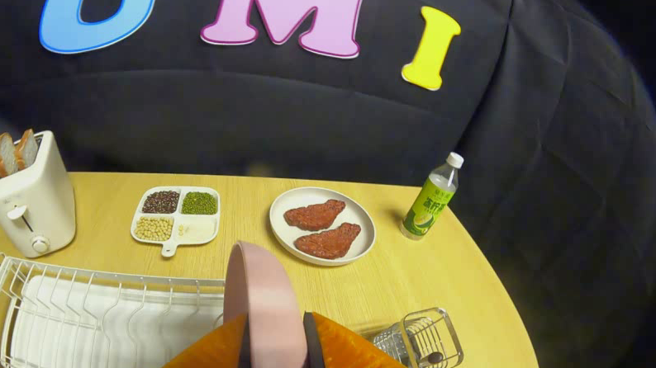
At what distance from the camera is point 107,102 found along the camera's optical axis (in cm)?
38.8

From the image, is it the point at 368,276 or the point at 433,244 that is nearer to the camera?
the point at 368,276

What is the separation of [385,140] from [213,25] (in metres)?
0.538

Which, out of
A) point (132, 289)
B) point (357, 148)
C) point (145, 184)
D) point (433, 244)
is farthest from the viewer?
point (357, 148)

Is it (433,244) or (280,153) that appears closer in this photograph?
(433,244)

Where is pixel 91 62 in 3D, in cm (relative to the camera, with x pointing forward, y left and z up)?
(31.8, 43.6, 29.8)

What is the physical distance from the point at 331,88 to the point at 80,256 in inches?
24.25

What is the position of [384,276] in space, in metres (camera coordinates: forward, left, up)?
(0.423, -0.100, -0.173)

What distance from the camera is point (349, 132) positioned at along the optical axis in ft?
2.205

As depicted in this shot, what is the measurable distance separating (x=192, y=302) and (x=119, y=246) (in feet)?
0.546

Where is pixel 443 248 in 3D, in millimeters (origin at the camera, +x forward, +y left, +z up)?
(527, -252, -150)

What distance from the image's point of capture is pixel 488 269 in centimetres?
50.2

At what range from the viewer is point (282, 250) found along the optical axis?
417mm

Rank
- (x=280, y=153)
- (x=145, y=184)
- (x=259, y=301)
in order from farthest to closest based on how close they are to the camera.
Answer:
(x=280, y=153), (x=145, y=184), (x=259, y=301)

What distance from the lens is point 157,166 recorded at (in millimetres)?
523

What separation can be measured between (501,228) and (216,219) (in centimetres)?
91.1

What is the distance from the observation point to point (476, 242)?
0.893 meters

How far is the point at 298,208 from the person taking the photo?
491mm

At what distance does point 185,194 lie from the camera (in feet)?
1.441

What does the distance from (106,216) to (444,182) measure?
0.604 meters

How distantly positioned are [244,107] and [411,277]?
0.498 meters

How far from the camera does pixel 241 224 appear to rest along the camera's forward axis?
0.439m

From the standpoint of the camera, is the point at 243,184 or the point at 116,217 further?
the point at 243,184
